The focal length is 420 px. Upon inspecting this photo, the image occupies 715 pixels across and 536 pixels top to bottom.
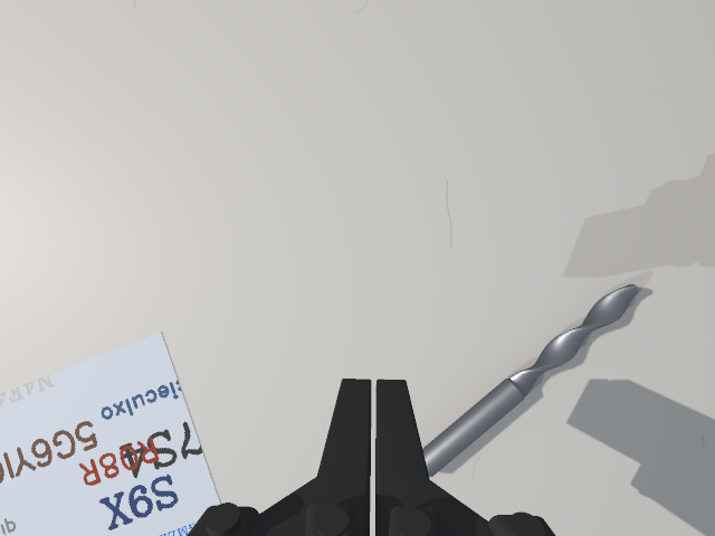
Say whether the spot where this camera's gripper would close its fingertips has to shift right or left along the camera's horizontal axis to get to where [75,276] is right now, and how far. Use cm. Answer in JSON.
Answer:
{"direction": "left", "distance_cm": 12.2}

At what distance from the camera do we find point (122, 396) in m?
0.170

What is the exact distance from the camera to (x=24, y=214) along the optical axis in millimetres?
177

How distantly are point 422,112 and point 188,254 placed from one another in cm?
11.4

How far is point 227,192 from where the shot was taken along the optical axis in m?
0.174

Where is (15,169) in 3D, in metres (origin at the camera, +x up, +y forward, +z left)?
(0.042, 0.178, 0.146)

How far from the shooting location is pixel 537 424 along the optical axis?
16.4cm

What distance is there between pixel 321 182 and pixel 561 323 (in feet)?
0.368

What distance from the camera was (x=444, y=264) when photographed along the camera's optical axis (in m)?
0.169

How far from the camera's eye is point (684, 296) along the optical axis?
16.5 centimetres

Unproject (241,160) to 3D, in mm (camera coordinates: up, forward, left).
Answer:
(45, 175, 48)

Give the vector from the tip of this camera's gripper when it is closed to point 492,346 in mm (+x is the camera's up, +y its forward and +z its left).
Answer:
(3, 69, -50)

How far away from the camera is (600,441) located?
0.534ft

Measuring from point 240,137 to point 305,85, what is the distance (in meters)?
0.035

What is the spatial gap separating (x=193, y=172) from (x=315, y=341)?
8.7 centimetres

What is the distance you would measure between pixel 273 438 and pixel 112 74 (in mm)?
168

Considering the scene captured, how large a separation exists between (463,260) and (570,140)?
0.066 metres

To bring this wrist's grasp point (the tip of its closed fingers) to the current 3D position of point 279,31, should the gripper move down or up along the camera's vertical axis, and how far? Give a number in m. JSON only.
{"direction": "up", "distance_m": 0.135}

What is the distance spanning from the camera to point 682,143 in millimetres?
168

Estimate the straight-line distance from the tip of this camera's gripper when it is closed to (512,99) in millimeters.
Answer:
141

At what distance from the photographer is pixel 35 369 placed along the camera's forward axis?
0.173 meters

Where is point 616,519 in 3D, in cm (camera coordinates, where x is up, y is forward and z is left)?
(-9.7, 16.1, -10.0)
